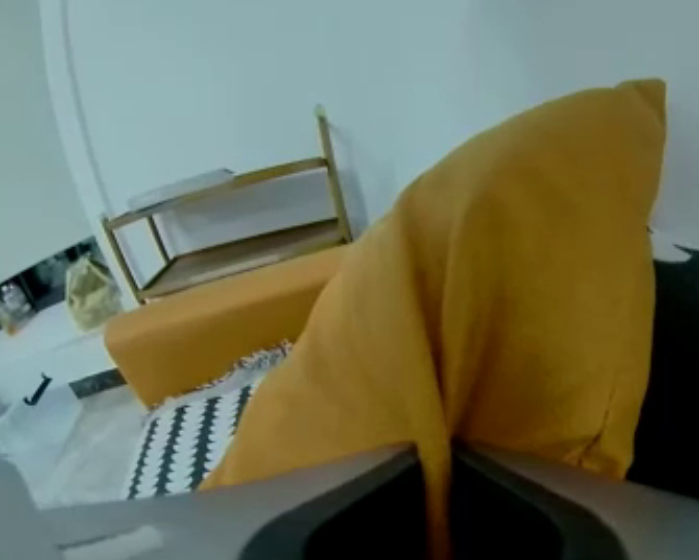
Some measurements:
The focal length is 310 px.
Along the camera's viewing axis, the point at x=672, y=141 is 12.6 centimeters out.
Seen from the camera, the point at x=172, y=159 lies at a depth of 102.9 centimeters.
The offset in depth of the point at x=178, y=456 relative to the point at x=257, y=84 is -51.3 centimeters.
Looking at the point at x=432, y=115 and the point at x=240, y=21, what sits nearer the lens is the point at x=432, y=115.
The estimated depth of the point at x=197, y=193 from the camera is 79.7 centimeters.
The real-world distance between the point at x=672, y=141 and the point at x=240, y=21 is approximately 118.7 centimeters.
